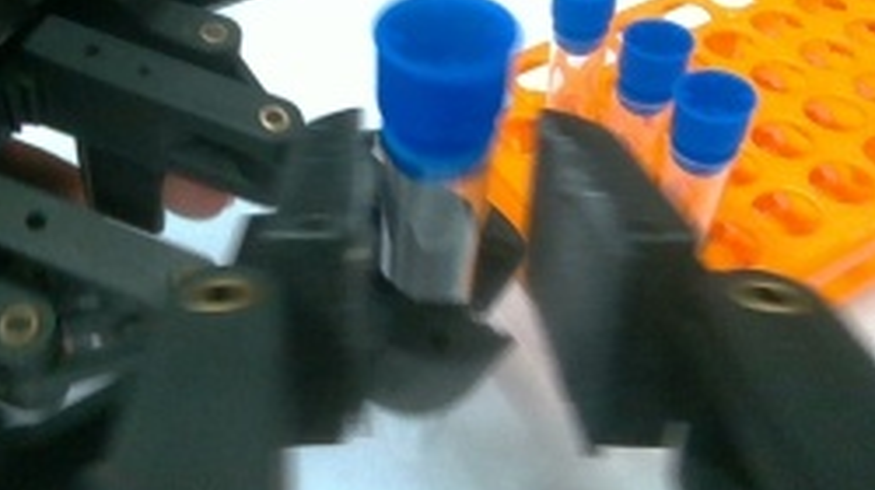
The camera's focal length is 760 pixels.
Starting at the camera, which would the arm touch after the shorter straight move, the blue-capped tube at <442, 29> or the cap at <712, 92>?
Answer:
The blue-capped tube
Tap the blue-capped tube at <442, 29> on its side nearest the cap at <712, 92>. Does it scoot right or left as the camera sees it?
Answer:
Left
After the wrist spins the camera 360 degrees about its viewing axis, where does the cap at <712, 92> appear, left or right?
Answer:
Right
